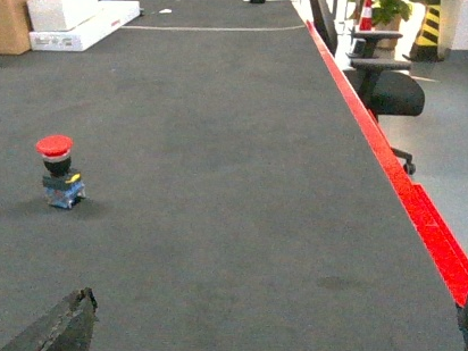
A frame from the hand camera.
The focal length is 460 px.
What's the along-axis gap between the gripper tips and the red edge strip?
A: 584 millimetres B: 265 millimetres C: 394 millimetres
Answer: B
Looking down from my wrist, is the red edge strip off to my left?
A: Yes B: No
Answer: B
